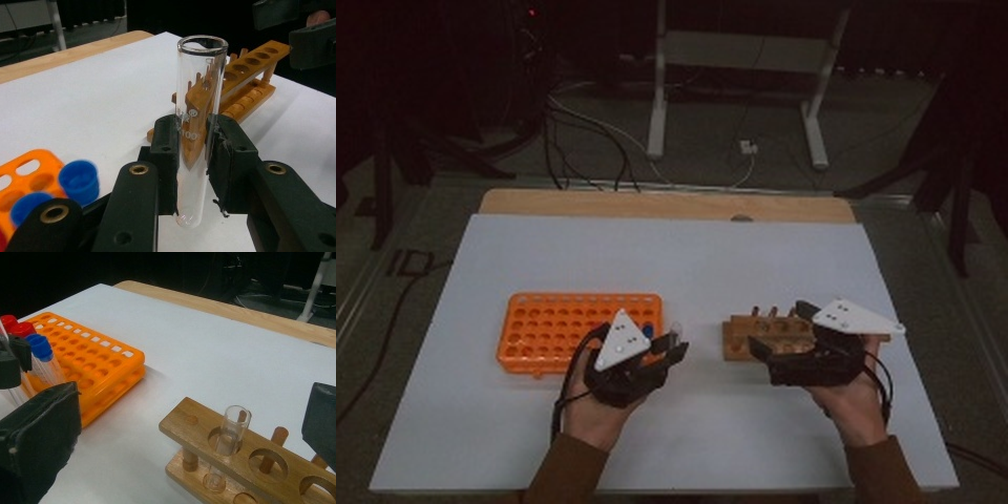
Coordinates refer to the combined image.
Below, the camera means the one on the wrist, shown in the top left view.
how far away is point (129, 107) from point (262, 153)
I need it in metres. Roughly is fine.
0.19 m
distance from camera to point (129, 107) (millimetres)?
338 mm
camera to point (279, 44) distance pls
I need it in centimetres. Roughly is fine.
35 cm
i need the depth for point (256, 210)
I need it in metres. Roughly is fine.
0.06 m
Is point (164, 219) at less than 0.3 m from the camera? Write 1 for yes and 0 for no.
1
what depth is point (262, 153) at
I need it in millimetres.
288 mm
